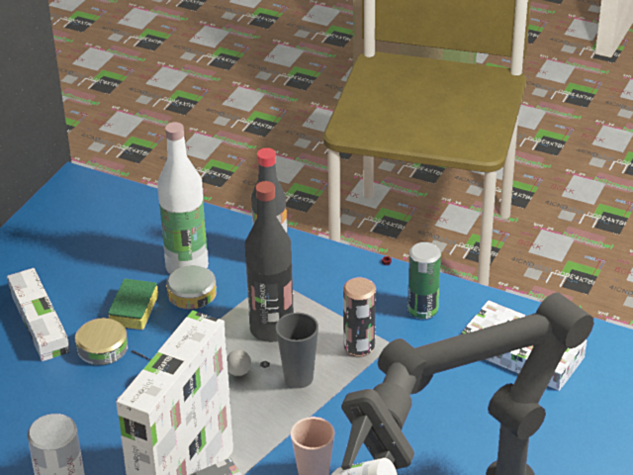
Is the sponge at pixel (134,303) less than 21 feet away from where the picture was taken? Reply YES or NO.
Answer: YES.
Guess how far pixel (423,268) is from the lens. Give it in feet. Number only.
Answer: 8.4
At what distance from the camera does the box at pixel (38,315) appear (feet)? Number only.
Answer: 8.5
